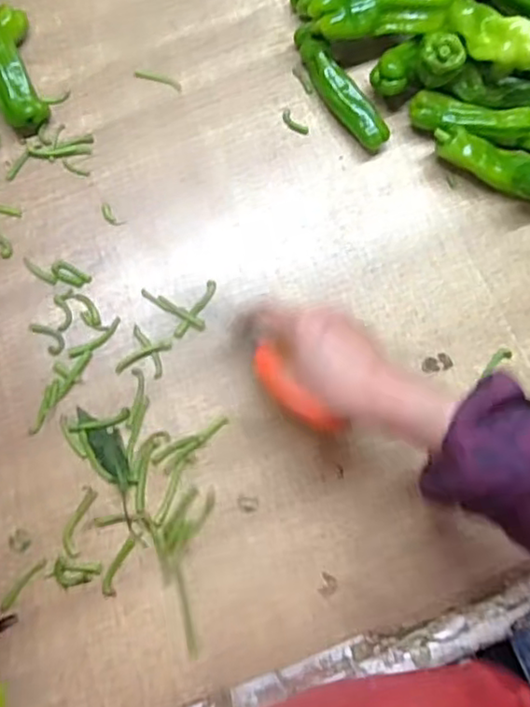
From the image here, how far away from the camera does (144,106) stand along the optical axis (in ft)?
1.932

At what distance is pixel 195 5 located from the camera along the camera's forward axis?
1.980 ft

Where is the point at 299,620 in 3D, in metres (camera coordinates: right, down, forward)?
(0.024, 0.200, 0.544)

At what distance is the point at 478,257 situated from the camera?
59.2 centimetres

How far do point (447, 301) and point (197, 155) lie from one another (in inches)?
10.34

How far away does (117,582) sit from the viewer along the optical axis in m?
0.534

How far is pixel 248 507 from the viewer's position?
0.548 metres

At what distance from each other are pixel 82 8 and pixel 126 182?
0.201m

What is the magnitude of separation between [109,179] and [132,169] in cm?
2.4

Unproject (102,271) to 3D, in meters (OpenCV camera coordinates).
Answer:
(-0.146, -0.074, 0.561)

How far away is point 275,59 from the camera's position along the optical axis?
60.1cm

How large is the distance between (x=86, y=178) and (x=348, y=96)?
256mm

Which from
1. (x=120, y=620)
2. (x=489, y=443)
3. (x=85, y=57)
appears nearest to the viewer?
(x=489, y=443)

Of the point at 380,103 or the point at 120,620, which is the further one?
the point at 380,103

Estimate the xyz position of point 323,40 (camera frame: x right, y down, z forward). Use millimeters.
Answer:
(57, -297, 577)

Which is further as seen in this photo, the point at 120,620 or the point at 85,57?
the point at 85,57

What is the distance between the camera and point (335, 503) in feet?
1.815

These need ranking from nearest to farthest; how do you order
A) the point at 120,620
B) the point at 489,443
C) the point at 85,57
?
the point at 489,443, the point at 120,620, the point at 85,57

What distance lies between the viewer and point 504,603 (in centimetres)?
54.0

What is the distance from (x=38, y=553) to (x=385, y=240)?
0.394 meters

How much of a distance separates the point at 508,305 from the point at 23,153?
46.3 cm

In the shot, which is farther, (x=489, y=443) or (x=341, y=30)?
(x=341, y=30)

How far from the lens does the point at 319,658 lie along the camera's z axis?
54.3 centimetres
